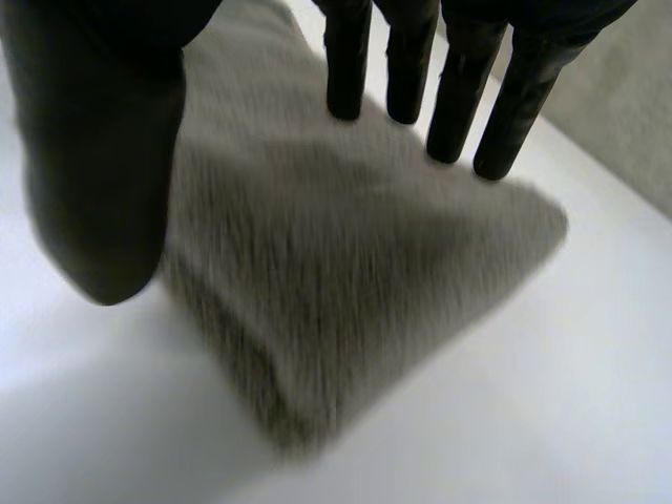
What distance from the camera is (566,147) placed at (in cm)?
59.9

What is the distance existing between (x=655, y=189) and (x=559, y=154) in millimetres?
138

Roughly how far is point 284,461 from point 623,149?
61.4cm

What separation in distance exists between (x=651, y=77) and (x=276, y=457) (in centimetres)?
64.9

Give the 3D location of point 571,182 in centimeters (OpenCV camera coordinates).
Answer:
(31.8, -8.8, 54.6)

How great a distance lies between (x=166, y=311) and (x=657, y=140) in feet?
2.12

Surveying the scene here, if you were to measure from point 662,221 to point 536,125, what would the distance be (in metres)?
0.21

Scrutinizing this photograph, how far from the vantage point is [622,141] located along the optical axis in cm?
58.2

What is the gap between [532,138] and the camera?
58.0cm

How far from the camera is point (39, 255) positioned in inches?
11.21

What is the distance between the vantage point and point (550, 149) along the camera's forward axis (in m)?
0.58

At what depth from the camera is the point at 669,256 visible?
503 millimetres

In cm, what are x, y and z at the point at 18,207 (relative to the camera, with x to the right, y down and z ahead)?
(-22.8, -3.0, 29.7)

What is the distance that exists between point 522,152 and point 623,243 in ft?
0.54

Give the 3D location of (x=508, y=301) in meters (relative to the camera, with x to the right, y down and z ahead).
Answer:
(0.170, 0.051, 0.396)

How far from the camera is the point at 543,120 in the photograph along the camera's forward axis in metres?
0.63

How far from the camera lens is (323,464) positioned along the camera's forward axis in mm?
271

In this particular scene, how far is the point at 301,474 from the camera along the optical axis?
263mm
